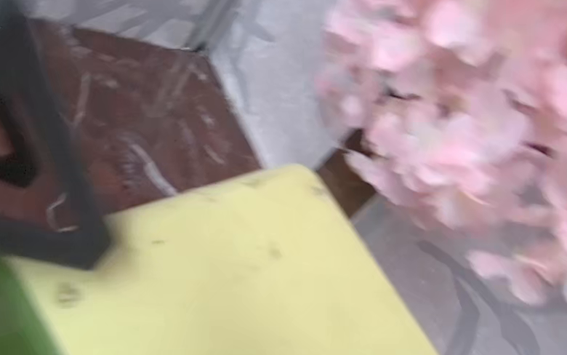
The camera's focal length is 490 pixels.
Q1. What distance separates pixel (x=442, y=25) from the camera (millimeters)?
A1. 270

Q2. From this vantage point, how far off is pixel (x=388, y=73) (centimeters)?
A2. 31.5

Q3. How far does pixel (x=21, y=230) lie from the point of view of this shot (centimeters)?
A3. 13.8

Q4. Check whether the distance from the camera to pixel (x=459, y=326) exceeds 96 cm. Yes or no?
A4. No.

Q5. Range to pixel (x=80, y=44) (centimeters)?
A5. 61.7

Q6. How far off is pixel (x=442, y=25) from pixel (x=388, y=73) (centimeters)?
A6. 4.9

